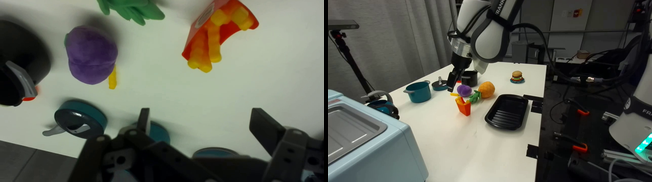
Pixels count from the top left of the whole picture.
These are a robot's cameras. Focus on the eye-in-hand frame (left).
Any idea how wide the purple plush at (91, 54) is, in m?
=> About 0.064m
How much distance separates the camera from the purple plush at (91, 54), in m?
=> About 0.236m
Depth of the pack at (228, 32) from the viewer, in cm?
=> About 19.0cm
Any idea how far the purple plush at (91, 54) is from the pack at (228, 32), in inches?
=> About 6.5in
